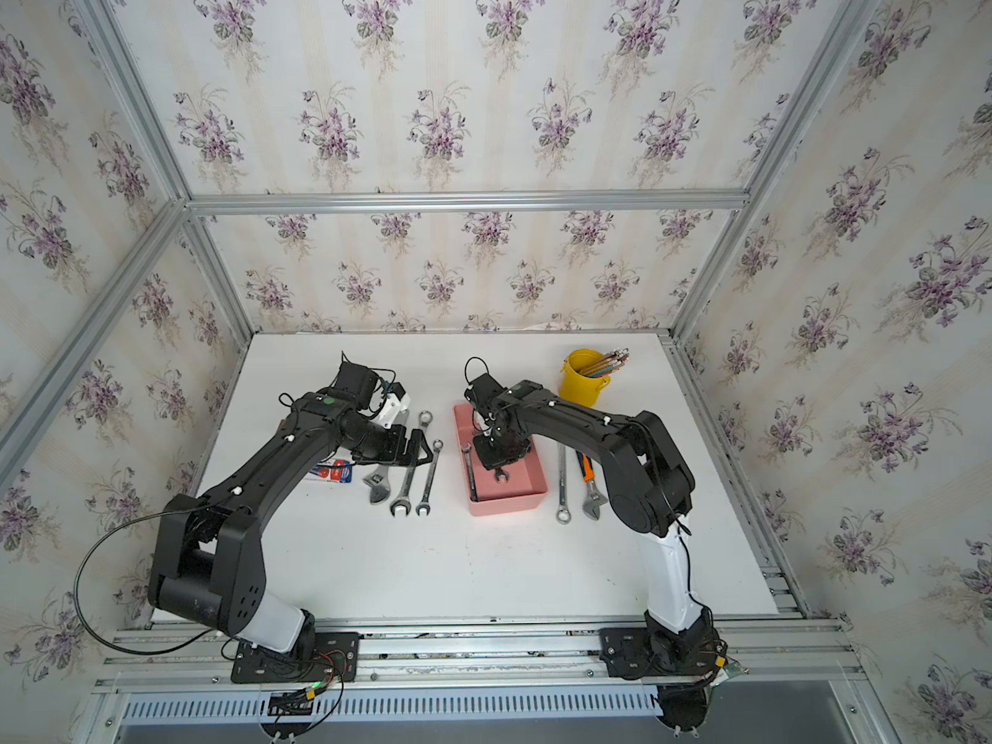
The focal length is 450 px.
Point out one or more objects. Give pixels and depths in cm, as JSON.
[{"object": "small circuit board", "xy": [299, 702], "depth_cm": 72.2}, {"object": "colored pencils bunch", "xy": [609, 363], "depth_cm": 96.3}, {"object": "aluminium rail frame", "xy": [413, 672], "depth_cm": 73.4}]
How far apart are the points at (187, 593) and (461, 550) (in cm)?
52.3
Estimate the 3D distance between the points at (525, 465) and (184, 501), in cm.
67.8
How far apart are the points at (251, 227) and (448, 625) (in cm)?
92.3
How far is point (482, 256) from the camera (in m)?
1.107
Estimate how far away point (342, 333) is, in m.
1.259
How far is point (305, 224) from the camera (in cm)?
102.7
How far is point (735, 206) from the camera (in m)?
0.978
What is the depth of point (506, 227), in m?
1.051
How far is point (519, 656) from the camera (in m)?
0.761
